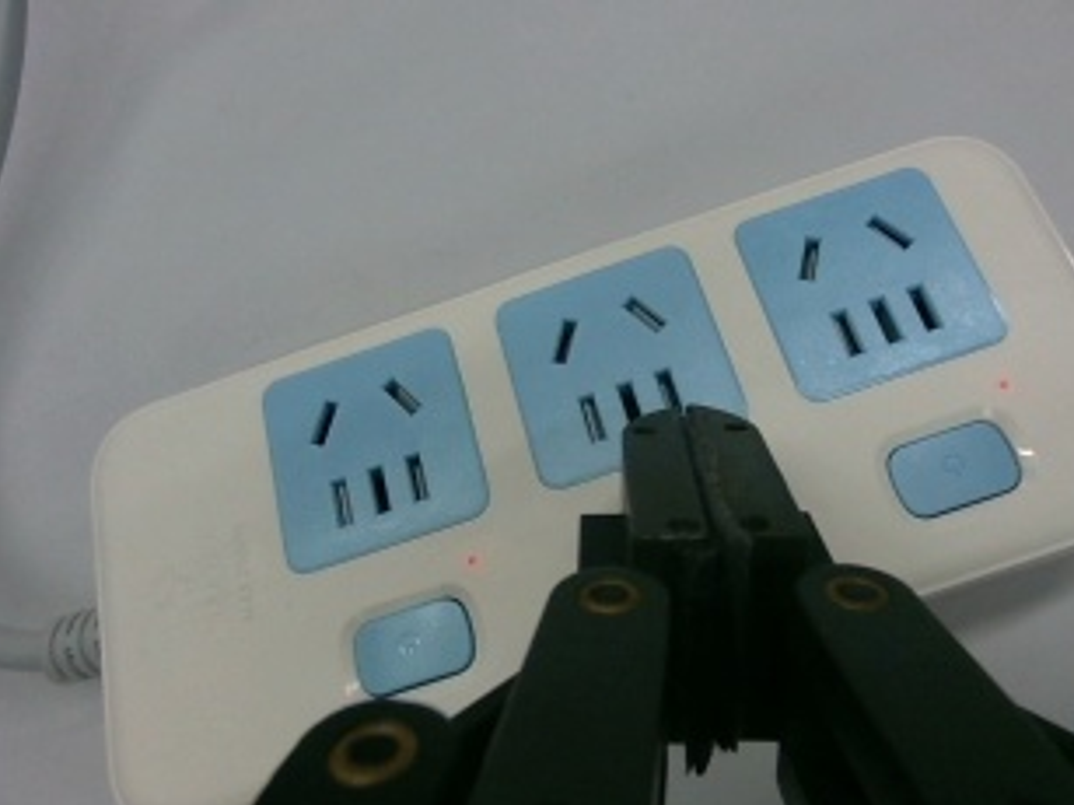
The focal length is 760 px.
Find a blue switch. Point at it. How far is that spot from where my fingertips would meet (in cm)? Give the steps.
Where the fingertips would meet: at (687, 471), depth ~ 11.4 cm
Blue switch: at (953, 467), depth ~ 11.1 cm
Ahead = object depth - fingertip depth = 11.1 - 11.4 = -0.3 cm
Right of the fingertips ~ 3.9 cm
Down from the fingertips ~ -0.1 cm
Total distance = sqrt(ahead**2 + right**2 + down**2) = sqrt((-0.3)**2 + 3.9**2 + (-0.1)**2) = 3.9 cm
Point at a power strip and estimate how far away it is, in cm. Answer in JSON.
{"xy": [341, 498], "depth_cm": 12.0}
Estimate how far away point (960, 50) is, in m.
0.17
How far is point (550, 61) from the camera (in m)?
0.18
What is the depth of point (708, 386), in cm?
11.9
